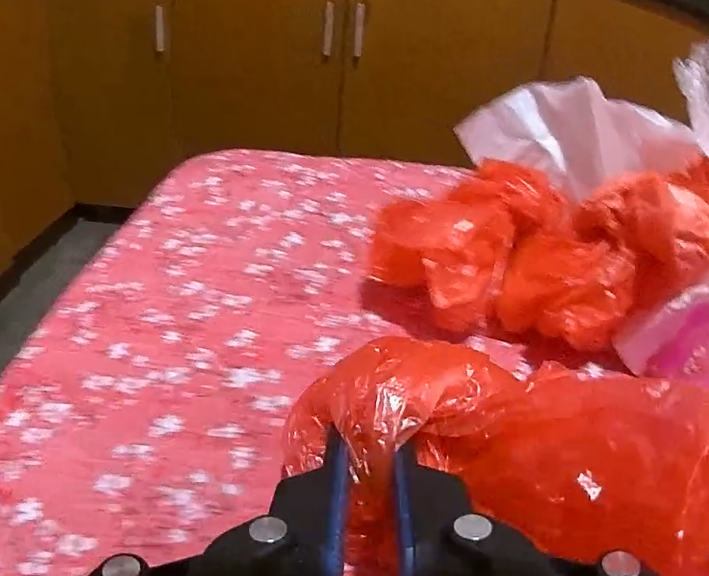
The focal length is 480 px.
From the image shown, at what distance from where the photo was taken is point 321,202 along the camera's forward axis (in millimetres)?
317

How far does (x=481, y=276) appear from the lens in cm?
20.4

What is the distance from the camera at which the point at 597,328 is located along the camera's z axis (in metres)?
0.183

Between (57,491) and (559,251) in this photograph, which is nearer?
(57,491)

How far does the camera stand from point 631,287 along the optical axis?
7.13 inches

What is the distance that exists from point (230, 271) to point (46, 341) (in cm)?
10.8

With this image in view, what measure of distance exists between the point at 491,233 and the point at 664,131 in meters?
0.103

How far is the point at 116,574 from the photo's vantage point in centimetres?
6.0

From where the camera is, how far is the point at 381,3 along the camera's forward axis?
0.777 m

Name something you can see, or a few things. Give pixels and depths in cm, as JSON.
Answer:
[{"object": "red floral cloth", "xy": [141, 355], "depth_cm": 20.3}, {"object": "crumpled red bag", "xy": [530, 254], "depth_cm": 21.2}, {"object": "glossy red plastic bag", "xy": [608, 456], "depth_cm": 10.0}]

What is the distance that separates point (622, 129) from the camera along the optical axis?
21.7 cm

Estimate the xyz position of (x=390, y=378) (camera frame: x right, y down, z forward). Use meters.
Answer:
(0.009, 0.023, 0.123)

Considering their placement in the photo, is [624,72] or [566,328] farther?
[624,72]

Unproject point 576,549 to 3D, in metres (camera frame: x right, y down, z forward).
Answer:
(0.055, 0.064, 0.096)

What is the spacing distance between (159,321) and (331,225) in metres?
0.123

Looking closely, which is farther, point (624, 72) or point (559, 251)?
point (624, 72)

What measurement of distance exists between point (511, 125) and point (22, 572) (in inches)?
12.56

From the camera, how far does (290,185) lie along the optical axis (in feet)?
1.080
